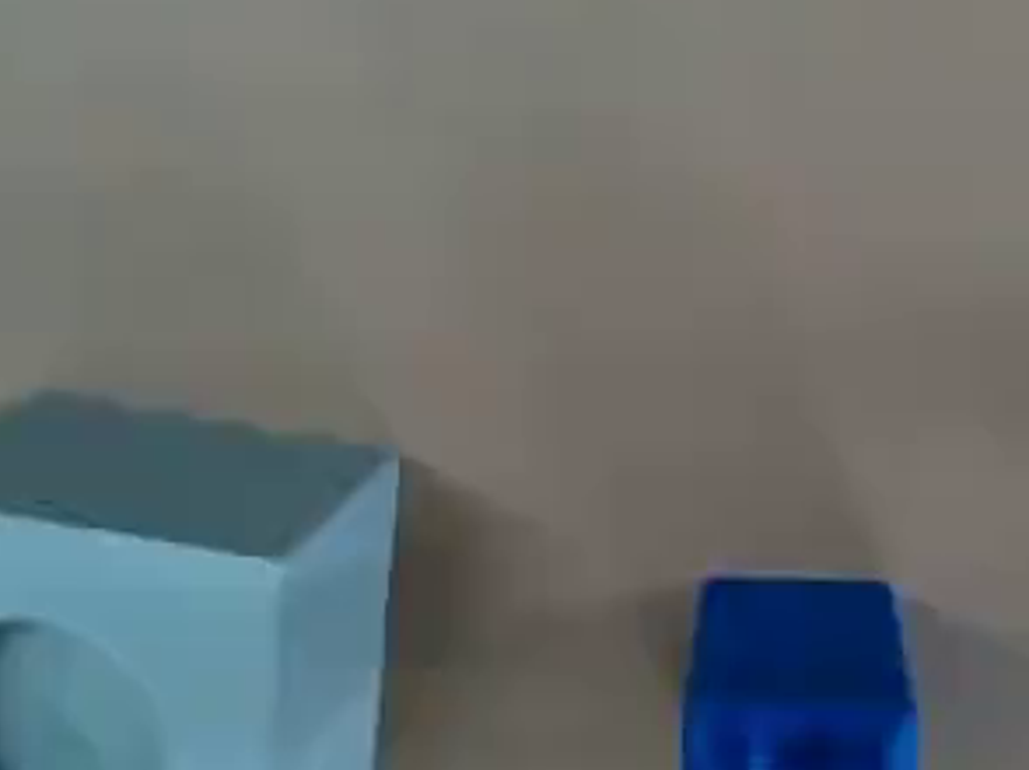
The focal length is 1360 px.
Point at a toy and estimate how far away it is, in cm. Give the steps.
Pixel: (799, 754)
Edges: (680, 759), (918, 759)
Size in the image = 918 - 680 = 238 px
Real size ≈ 4.5 cm
Distance = focal length · real size / size in the image = 1360 · 4.5 / 238 = 25.7 cm
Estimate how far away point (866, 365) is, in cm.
30.7
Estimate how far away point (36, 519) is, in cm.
25.4
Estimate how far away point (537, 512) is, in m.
0.322
